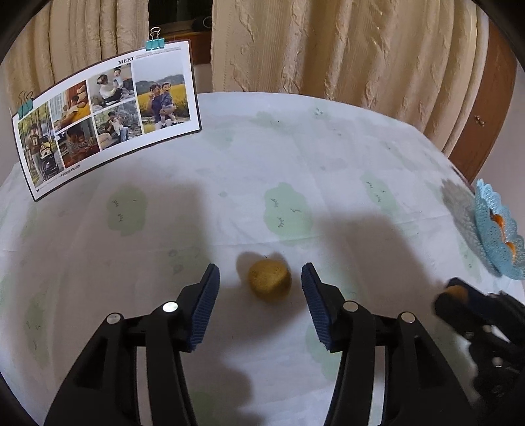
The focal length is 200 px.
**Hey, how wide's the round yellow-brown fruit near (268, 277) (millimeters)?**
~26 millimeters

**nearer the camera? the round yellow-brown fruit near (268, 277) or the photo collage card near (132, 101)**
the round yellow-brown fruit

